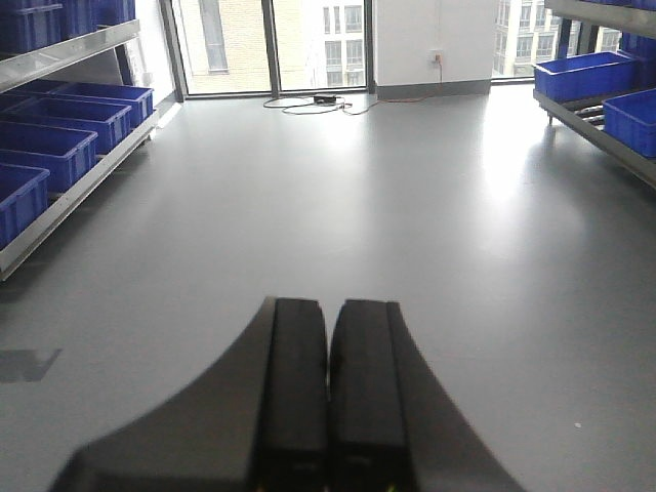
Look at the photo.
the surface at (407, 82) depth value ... 3.9m
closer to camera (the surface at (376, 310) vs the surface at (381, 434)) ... the surface at (381, 434)
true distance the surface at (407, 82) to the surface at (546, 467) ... 3.2m
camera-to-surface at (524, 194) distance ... 2.2m
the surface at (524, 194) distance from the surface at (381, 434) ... 2.3m
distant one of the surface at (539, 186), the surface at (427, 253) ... the surface at (539, 186)
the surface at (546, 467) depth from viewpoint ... 1.1m
